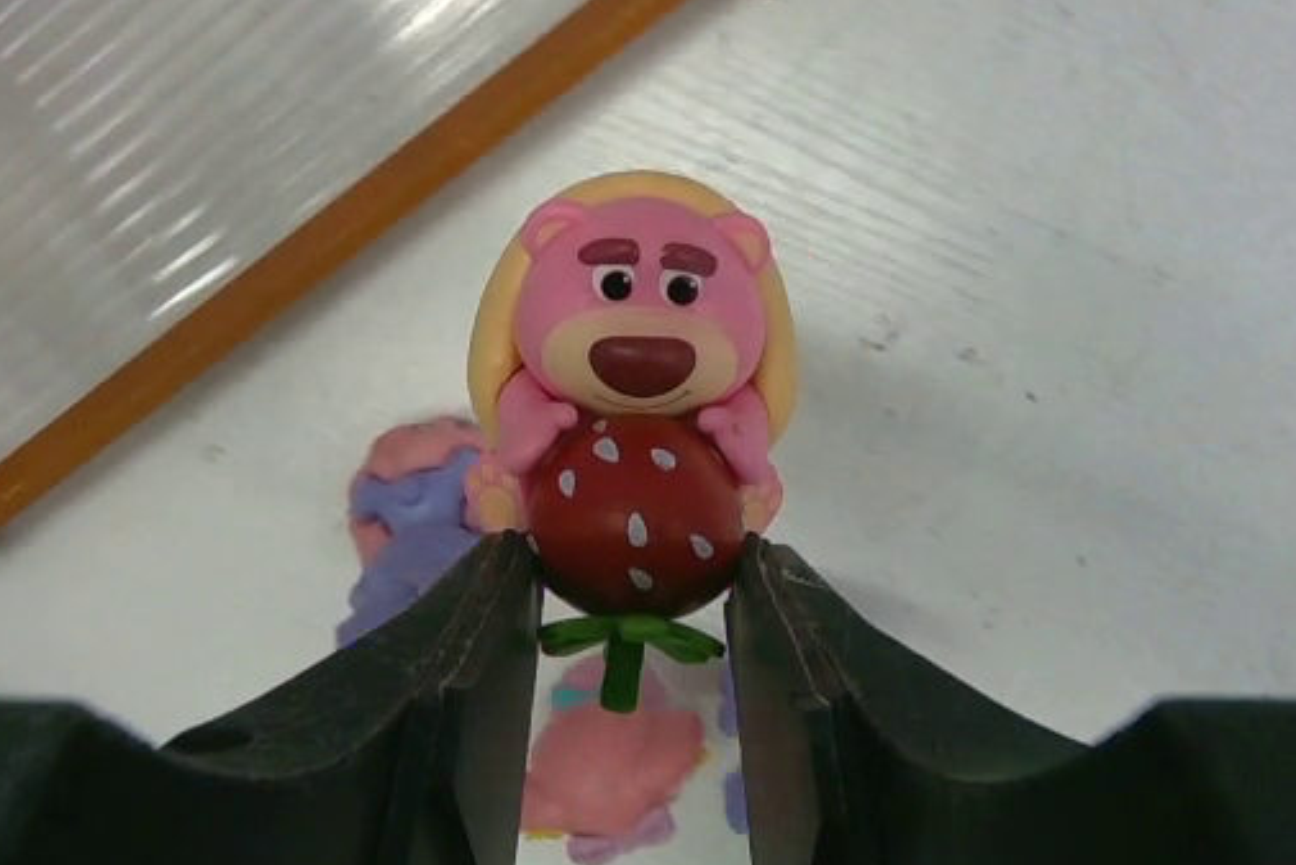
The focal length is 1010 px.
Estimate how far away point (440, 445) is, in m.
0.309
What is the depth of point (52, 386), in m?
0.347
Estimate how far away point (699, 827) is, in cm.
32.6
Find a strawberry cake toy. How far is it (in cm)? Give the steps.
Pixel: (635, 350)
Edge pixels: (626, 709), (636, 173)
Apparent span = √((636 - 626)² + (709 - 173)²) = 536 px
Actual span ≈ 7.8 cm
Distance from the camera = focal length × actual span / apparent span = 1010 × 7.8 / 536 = 14.7 cm
